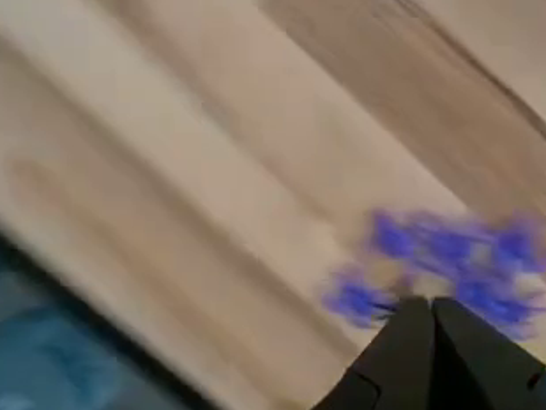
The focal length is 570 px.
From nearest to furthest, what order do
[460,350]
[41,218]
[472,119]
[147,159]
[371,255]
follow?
[460,350] < [472,119] < [371,255] < [147,159] < [41,218]

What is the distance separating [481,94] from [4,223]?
0.806ft

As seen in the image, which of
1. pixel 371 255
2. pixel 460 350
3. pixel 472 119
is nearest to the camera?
pixel 460 350

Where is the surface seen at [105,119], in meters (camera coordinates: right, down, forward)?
(-0.070, -0.037, 0.266)

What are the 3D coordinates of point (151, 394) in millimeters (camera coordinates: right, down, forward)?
(-66, 106, 335)

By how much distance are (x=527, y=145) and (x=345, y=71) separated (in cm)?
7.2

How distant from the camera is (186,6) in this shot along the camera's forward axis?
228 millimetres

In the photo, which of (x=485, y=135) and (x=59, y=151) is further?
(x=59, y=151)

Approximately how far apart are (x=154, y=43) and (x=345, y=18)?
0.262ft

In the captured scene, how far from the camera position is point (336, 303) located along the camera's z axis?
25.8 cm

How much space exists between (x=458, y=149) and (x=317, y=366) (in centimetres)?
13.2

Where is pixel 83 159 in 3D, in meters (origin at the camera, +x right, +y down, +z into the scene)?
(-0.083, -0.020, 0.281)

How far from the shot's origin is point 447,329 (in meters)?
0.085

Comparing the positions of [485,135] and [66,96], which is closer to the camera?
[485,135]

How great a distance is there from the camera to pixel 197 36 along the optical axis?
23.2cm

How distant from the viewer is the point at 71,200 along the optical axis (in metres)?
0.295

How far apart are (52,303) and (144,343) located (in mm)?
54

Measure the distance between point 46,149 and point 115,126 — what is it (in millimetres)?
42

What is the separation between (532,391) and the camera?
63mm

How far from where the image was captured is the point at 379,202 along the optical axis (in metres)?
0.228

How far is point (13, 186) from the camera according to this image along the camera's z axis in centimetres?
30.6

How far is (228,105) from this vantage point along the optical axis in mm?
238

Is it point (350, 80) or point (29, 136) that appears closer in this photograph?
point (350, 80)
